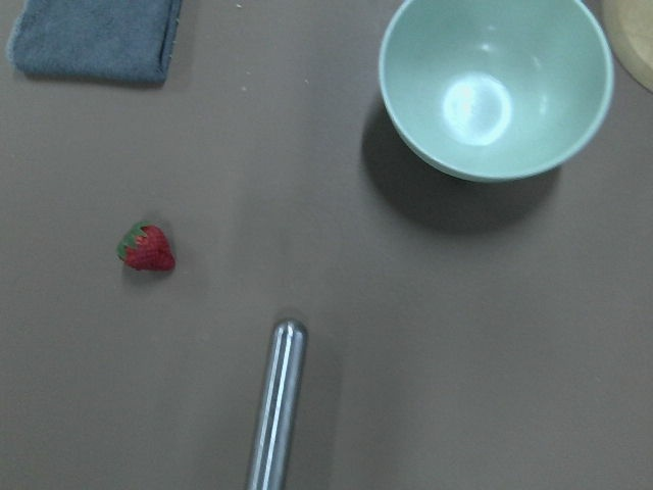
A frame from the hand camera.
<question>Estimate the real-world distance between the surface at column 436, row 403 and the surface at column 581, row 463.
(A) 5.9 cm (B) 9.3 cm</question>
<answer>B</answer>
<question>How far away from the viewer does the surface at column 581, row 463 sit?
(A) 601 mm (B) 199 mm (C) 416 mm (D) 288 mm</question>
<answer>D</answer>
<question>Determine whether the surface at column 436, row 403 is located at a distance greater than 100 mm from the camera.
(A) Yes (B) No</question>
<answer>A</answer>
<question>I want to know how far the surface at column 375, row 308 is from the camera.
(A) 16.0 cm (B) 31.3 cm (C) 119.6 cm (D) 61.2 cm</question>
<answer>B</answer>
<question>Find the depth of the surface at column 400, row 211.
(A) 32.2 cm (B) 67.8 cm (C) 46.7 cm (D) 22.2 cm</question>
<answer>A</answer>
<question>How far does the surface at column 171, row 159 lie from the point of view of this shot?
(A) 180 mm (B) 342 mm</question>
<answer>B</answer>
